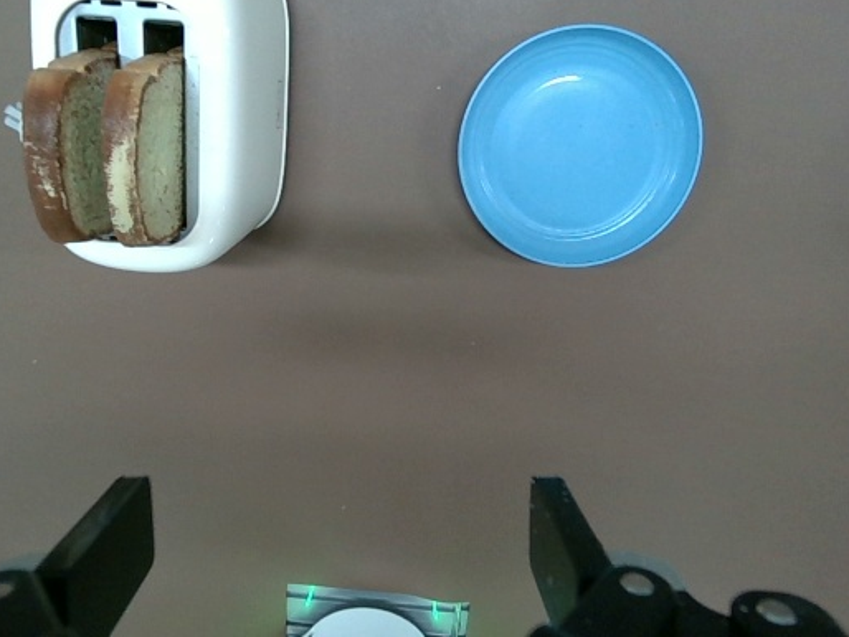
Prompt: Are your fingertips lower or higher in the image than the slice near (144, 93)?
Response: lower

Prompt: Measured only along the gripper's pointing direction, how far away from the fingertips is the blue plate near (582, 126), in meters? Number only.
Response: 0.385

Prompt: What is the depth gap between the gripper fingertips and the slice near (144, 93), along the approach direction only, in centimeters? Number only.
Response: 18.3

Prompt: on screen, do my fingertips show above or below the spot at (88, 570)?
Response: above

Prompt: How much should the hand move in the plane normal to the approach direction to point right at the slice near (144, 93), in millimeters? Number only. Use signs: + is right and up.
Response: -116, 128

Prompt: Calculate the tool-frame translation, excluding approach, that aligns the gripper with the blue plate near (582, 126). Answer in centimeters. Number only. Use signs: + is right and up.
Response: 17.6, 13.2

